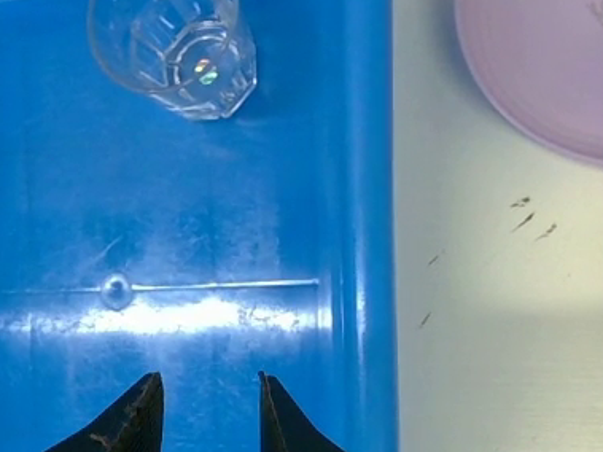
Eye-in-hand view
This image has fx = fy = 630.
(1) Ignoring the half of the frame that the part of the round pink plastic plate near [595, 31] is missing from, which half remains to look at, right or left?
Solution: right
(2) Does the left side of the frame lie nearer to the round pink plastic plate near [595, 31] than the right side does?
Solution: no
